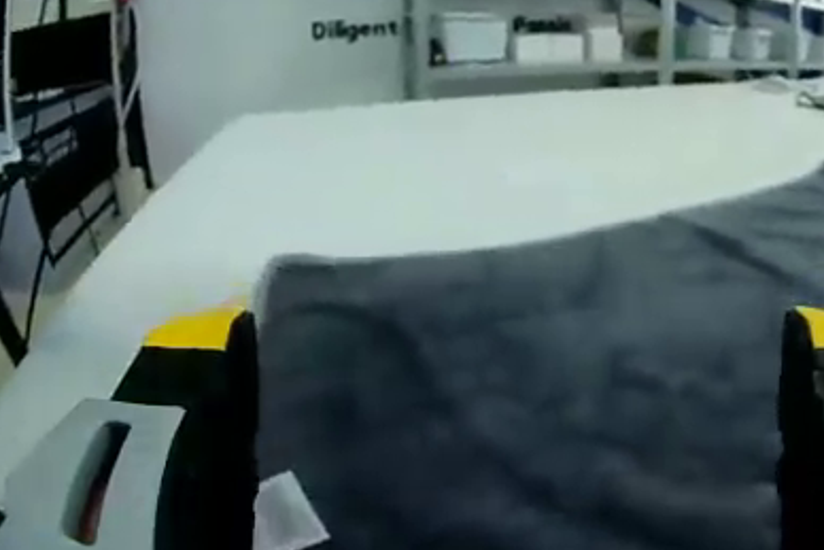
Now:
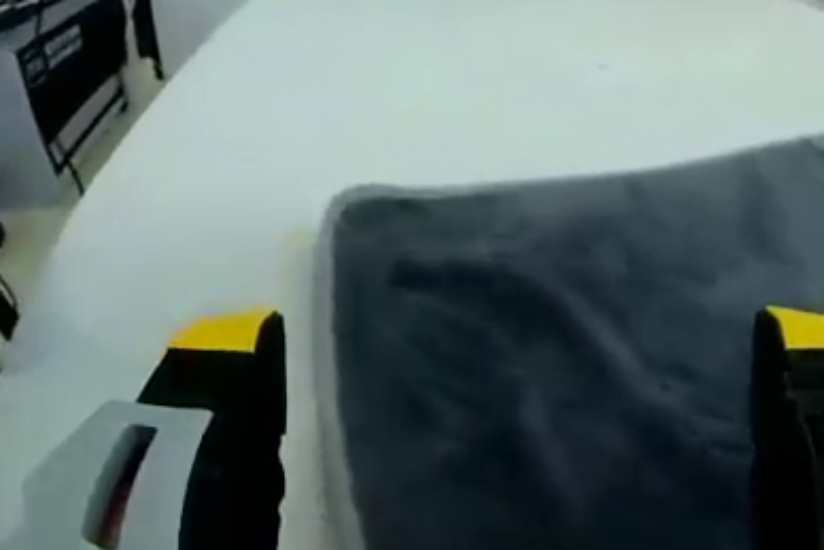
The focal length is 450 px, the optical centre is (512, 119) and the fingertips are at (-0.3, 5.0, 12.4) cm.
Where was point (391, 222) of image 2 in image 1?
[308, 281]
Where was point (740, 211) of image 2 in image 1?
[581, 276]
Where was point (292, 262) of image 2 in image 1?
[239, 304]
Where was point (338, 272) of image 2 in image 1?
[267, 316]
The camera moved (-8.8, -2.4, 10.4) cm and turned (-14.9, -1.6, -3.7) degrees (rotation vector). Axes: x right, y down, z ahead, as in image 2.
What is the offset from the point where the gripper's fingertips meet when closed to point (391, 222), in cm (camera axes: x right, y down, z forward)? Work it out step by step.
In image 1: (308, 281)
Lens distortion: too large to triangulate
Estimated depth ≈ 22.4 cm
Right of the camera ≈ -6.3 cm
Down from the camera ≈ 5.4 cm
Offset = (right, down, depth) − fingertips = (-6.3, 5.4, 22.4) − (-0.3, 5.0, 12.4) = (-6.0, 0.4, 10.0) cm
Between the fingers? no
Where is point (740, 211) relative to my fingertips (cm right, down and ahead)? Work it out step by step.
In image 1: (581, 276)
Lens distortion: too large to triangulate
Estimated depth ≈ 25.1 cm
Right of the camera ≈ 14.2 cm
Down from the camera ≈ 5.7 cm
Offset = (right, down, depth) − fingertips = (14.2, 5.7, 25.1) − (-0.3, 5.0, 12.4) = (14.5, 0.7, 12.7) cm
Between the fingers? no
